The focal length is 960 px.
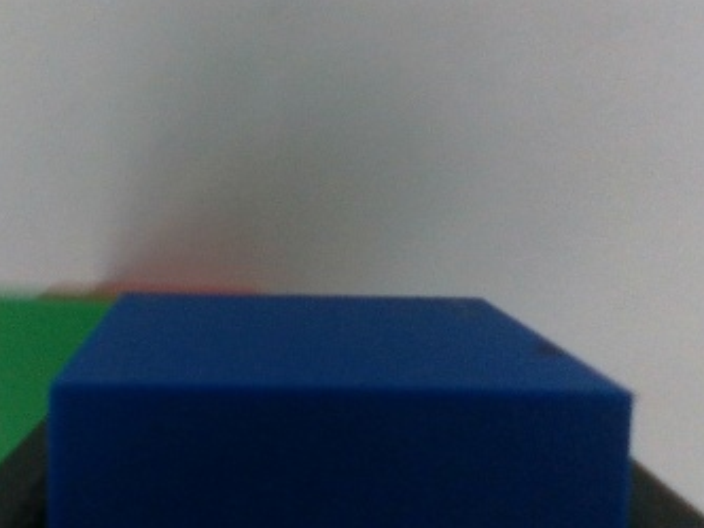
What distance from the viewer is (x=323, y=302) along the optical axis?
0.552 ft

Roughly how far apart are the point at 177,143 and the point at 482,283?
4.01 inches

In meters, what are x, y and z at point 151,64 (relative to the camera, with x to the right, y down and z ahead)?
(-0.062, -0.062, 0.291)

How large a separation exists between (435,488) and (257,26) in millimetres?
211

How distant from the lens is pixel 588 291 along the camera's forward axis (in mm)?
295

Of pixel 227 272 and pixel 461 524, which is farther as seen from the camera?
pixel 227 272

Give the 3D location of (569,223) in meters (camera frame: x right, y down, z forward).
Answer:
(0.065, -0.012, 0.296)

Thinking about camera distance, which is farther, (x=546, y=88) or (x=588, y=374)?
(x=546, y=88)

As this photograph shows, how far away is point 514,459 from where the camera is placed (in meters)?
0.113

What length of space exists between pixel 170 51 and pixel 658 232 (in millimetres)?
157

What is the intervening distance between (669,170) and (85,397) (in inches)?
9.19

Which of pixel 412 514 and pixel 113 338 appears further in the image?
pixel 113 338

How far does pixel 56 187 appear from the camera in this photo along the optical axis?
0.940ft

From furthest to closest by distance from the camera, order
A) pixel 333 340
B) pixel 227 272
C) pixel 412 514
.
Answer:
1. pixel 227 272
2. pixel 333 340
3. pixel 412 514

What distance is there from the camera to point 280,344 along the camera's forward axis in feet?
0.431

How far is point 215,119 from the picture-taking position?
0.956 feet

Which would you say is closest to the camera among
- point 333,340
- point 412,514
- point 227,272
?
point 412,514

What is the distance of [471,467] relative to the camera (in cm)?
11.2

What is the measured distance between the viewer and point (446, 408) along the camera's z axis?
0.113 meters

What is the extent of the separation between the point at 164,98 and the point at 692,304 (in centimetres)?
17.0

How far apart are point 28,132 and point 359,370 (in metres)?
0.203

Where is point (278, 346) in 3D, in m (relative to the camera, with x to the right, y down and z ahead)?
(-0.010, 0.011, 0.131)

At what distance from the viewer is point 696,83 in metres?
0.299
